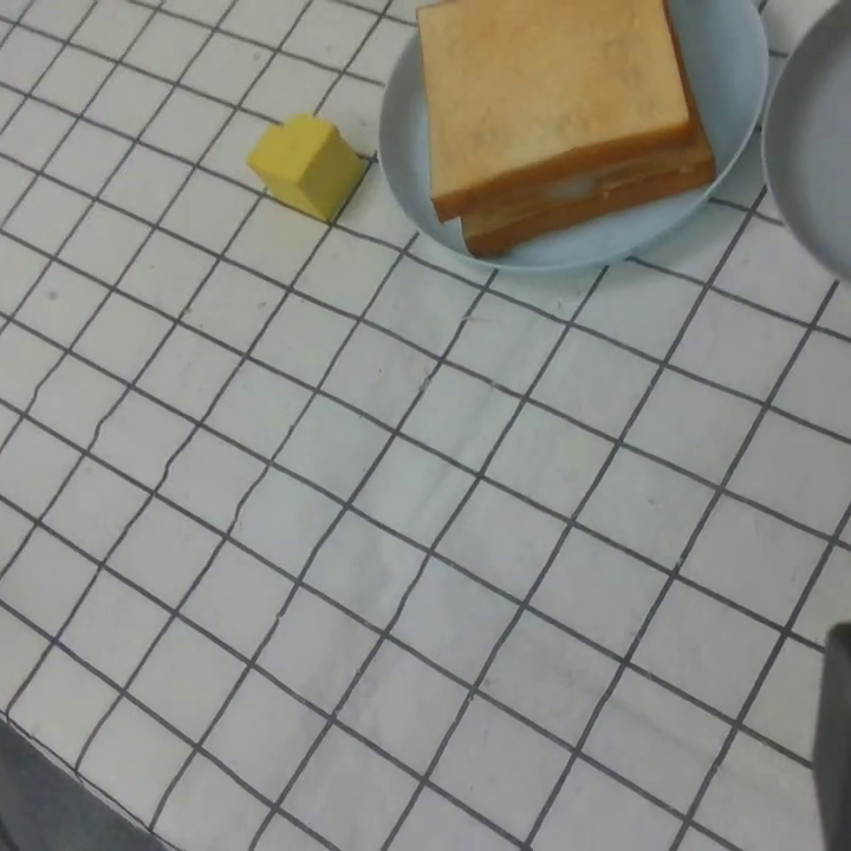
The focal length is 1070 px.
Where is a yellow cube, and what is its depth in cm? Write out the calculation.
Pixel: (305, 161)
Opposite edges: (262, 134), (350, 190)
Size in pixels = √((350 − 262)² + (190 − 134)²) = 104 px
Real size ≈ 5.0 cm
Distance from the camera = focal length × real size ÷ size in pixels = 1070 × 5.0 ÷ 104 = 51.4 cm
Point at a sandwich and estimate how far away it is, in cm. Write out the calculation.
Pixel: (567, 140)
Opposite edges: (431, 139), (681, 61)
Size in pixels = √((681 − 431)² + (139 − 61)²) = 262 px
Real size ≈ 11.4 cm
Distance from the camera = focal length × real size ÷ size in pixels = 1070 × 11.4 ÷ 262 = 46.6 cm
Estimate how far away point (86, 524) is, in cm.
52.1
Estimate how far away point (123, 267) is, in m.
0.574
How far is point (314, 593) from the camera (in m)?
0.468
